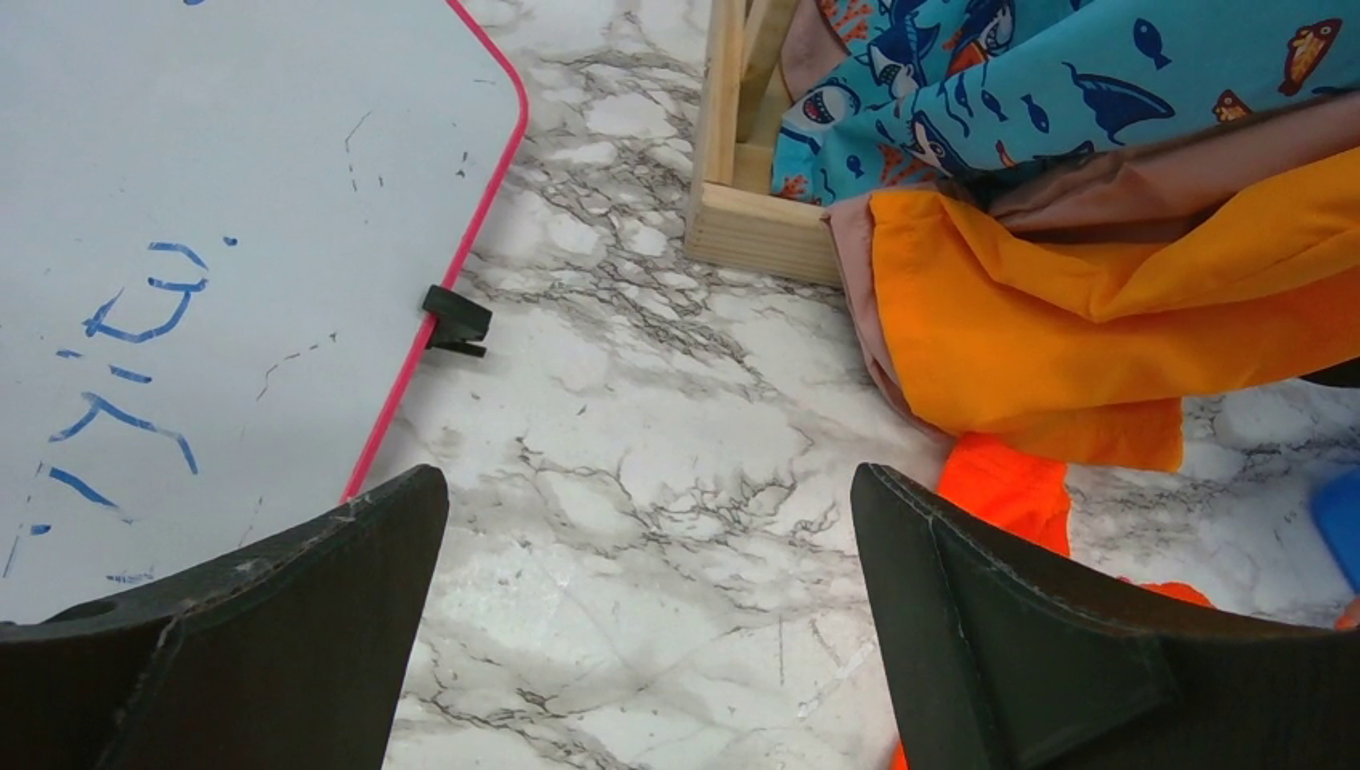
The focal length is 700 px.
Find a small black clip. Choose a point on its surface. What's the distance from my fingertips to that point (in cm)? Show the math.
Where the fingertips would meet: at (652, 481), depth ≈ 14.9 cm
Small black clip: at (461, 316), depth ≈ 32.7 cm
Forward = object depth - fingertip depth = 32.7 - 14.9 = 17.8 cm
Right of the fingertips ≈ -9.9 cm
Down from the fingertips ≈ -5.5 cm
Total distance = sqrt(forward^2 + right^2 + down^2) = sqrt(17.8^2 + (-9.9)^2 + (-5.5)^2) = 21.1 cm
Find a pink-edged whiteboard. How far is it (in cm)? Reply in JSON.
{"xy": [257, 145], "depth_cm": 26.9}
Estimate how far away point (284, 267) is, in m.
0.276
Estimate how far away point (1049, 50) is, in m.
0.250
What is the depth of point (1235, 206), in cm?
22.9
